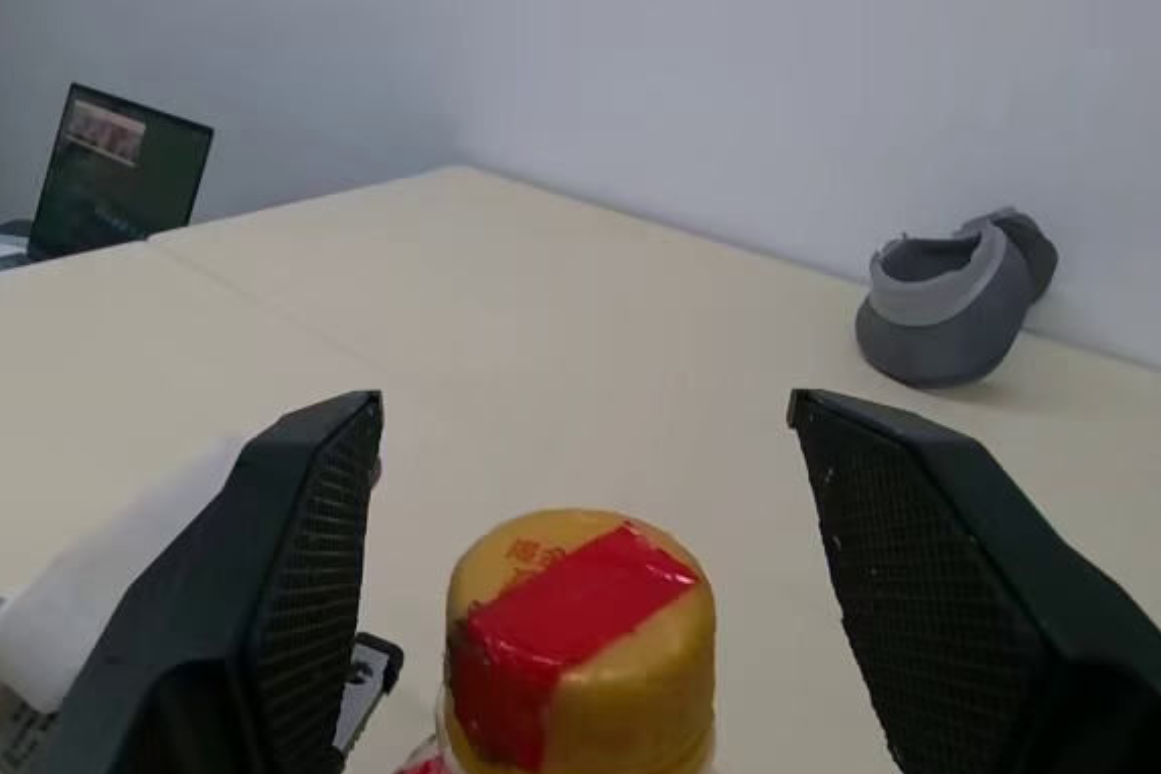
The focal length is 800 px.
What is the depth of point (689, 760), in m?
0.083
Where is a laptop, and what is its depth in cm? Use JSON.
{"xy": [126, 163], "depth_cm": 87.5}
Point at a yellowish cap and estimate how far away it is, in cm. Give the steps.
Position in the image: (590, 734)
Endpoints: (446, 667), (714, 667)
Apparent size = 714 - 446 = 268 px
Physical size ~ 2.8 cm
Distance = focal length * physical size / apparent size = 800 * 2.8 / 268 = 8.4 cm
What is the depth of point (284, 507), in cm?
7.0
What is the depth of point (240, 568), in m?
0.063
